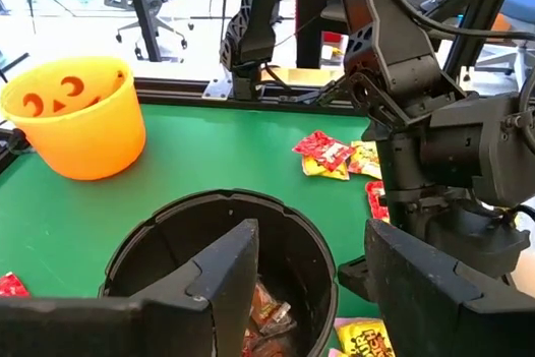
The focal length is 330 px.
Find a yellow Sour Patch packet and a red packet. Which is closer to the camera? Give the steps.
Yellow Sour Patch packet: at (363, 337), depth: about 31.9 cm
Red packet: at (320, 146), depth: about 51.6 cm
Comparison: 31.9 < 51.6
Answer: yellow Sour Patch packet
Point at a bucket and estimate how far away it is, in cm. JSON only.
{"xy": [69, 102], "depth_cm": 53.4}
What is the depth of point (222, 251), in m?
0.080
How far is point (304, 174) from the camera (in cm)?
50.7
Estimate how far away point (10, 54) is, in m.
2.679
